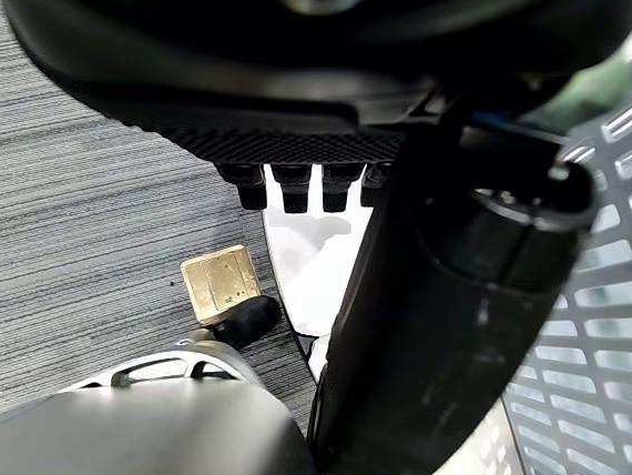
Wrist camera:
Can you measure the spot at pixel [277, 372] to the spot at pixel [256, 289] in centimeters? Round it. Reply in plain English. approx 15 cm
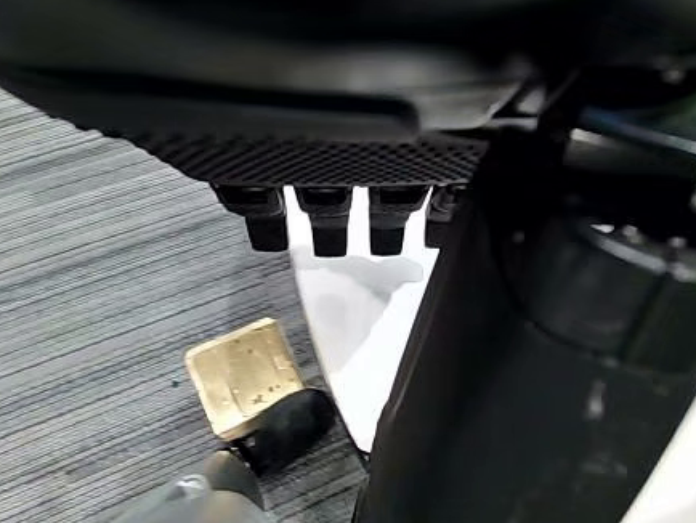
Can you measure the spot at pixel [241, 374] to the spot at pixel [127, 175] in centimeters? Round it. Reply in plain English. approx 32 cm
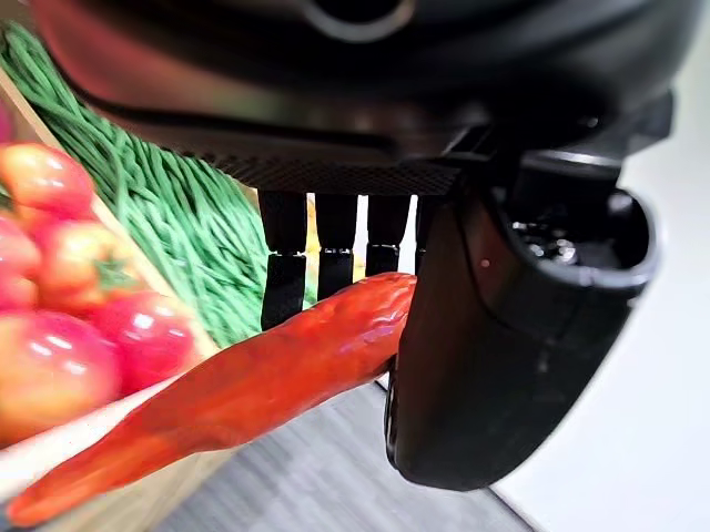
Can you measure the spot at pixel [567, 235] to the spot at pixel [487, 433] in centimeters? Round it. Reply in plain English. approx 5 cm
